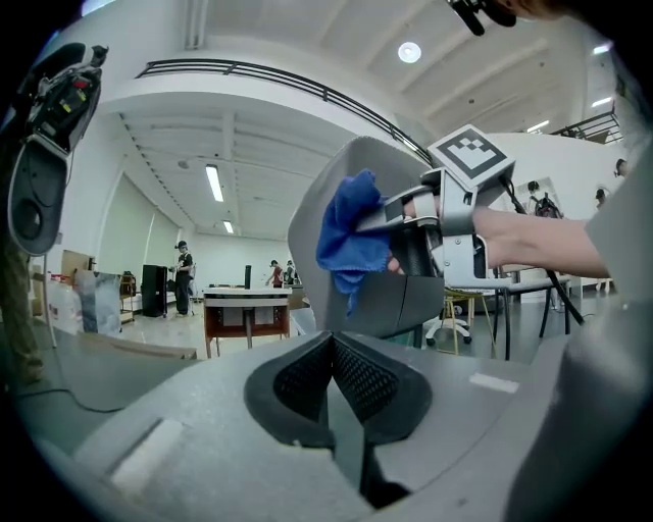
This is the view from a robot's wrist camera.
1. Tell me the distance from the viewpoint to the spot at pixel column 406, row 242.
~186 mm
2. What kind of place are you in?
You are in a large, white-walled indoor hall with a railed upper level and ceiling lights.
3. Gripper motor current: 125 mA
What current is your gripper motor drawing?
125 mA
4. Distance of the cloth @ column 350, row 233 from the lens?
~195 mm
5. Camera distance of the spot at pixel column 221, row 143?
~1789 mm
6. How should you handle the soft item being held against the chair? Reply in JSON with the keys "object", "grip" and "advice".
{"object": "blue cloth", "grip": "firm pinch on a bunched fold", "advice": "Keep it flat against the surface with light, even pressure and avoid snagging it."}
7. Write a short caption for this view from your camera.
Wiping a grey chair with a blue cloth
